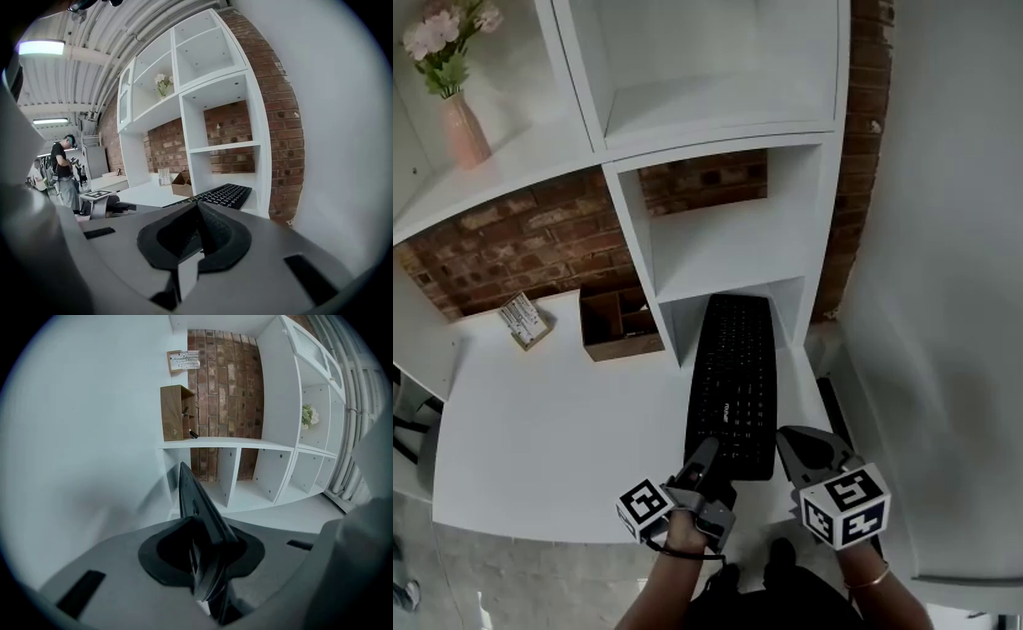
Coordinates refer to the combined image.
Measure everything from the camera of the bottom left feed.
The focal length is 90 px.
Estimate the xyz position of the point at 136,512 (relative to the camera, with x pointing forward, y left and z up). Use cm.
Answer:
(17.1, 13.1, -8.9)

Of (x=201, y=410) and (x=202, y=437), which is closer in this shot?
(x=202, y=437)

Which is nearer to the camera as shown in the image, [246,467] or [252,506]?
[252,506]

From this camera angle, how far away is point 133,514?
0.534ft

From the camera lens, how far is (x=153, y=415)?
0.234m

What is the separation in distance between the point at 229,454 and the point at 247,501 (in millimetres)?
249

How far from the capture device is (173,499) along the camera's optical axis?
397mm

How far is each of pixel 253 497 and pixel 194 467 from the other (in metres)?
0.408

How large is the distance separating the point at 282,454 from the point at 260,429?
298mm

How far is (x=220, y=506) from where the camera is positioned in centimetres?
39.1

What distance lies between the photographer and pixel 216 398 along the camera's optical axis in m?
0.458

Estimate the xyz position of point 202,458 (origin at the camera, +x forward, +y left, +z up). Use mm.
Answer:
(614, -34, 86)

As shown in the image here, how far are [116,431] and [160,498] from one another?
234 millimetres

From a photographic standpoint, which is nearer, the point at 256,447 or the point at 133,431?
the point at 133,431

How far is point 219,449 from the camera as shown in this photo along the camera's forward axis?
588mm

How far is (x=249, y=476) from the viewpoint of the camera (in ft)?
2.200

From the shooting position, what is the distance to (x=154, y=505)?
0.251 metres
